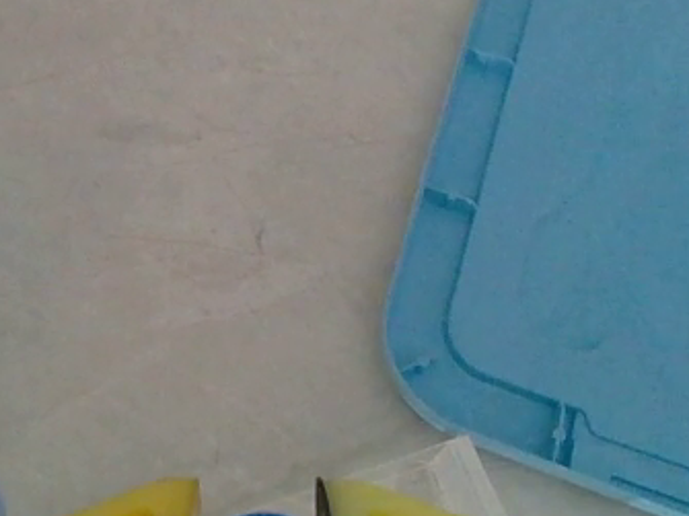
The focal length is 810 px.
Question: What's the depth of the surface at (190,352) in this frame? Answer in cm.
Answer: 27.9

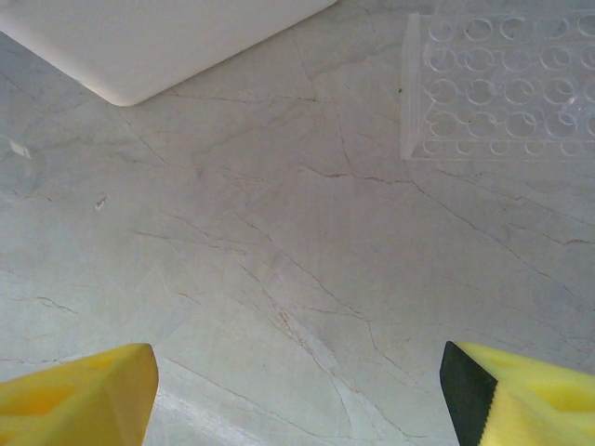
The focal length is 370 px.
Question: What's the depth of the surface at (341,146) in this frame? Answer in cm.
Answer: 23.0

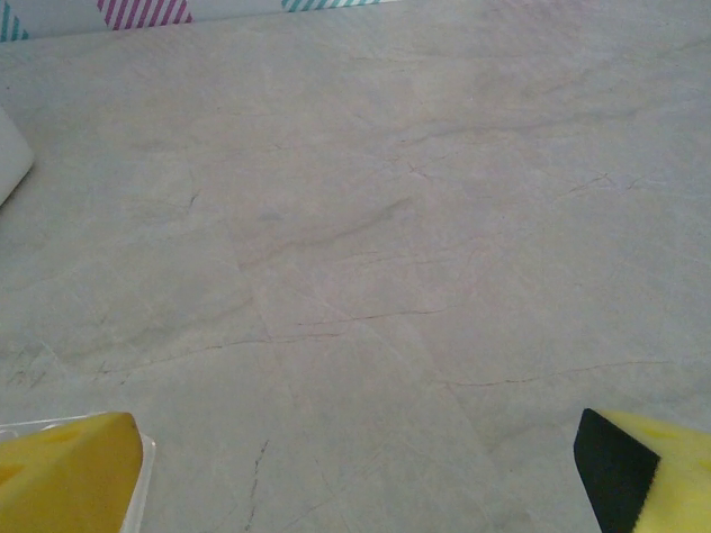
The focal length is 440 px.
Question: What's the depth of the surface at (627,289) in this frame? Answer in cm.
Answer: 18.5

